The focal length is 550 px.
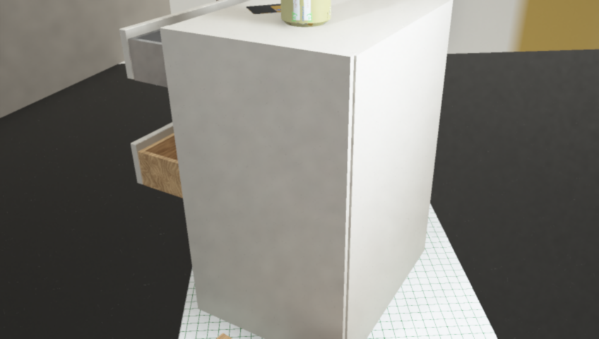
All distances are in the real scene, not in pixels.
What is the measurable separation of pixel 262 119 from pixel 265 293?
0.289m

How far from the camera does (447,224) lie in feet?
8.719

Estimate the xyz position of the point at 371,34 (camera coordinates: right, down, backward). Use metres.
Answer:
(0.088, -0.165, -0.671)

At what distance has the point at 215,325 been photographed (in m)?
0.910

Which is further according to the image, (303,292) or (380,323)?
(380,323)

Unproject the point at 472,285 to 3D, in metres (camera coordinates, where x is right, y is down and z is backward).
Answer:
(0.718, 0.481, -2.263)

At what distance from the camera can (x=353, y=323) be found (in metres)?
0.801

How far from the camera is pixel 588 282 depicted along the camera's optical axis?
2267mm

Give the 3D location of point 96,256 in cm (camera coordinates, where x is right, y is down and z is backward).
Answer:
(-92.3, 39.3, -248.3)

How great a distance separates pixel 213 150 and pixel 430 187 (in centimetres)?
44.2

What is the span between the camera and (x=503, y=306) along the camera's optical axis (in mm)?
2153

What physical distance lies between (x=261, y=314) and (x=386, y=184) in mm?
287

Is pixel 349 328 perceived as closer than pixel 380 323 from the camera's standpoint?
Yes

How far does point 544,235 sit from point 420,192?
188.5 cm

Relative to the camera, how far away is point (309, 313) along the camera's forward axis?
0.801 meters

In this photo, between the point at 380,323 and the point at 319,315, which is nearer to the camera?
the point at 319,315

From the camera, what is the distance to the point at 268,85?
2.180ft

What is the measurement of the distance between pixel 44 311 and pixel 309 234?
5.994 feet

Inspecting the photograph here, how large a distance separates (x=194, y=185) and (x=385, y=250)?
0.311 metres

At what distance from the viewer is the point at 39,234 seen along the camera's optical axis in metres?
2.645

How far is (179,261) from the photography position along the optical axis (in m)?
2.437
